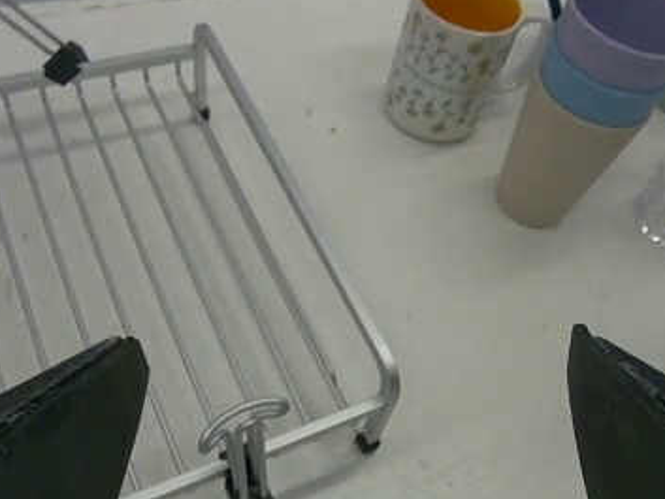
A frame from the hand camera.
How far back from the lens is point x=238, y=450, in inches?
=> About 13.7 in
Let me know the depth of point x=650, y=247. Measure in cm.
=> About 58.7 cm
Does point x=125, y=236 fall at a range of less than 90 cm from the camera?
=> Yes
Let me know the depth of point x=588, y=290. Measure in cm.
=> About 55.1 cm
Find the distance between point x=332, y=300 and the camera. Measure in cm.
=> About 51.2 cm
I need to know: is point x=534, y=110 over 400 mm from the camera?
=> Yes
